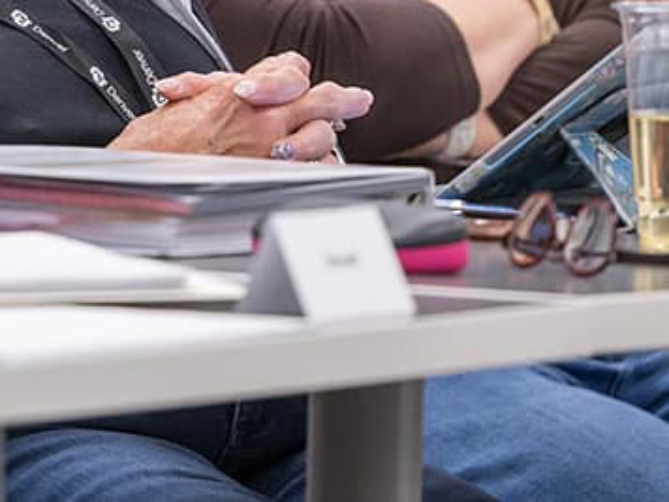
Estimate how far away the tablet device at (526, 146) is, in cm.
391.2
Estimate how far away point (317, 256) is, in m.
3.614
